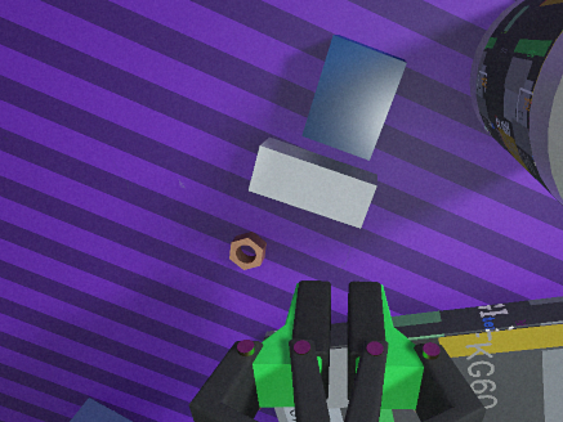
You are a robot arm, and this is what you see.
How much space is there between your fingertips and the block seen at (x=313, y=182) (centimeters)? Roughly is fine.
7
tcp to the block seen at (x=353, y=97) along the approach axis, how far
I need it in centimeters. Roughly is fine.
7
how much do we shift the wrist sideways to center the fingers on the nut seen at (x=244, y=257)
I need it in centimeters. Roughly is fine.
5 left
